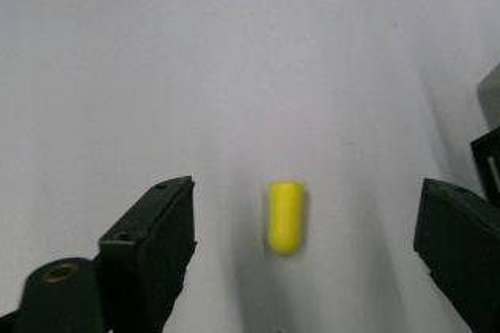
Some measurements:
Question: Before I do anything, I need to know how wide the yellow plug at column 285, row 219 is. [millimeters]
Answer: 11 mm.

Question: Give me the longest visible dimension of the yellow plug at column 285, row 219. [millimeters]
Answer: 24 mm.

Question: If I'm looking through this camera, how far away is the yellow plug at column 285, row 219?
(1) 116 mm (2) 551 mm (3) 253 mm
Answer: (1)

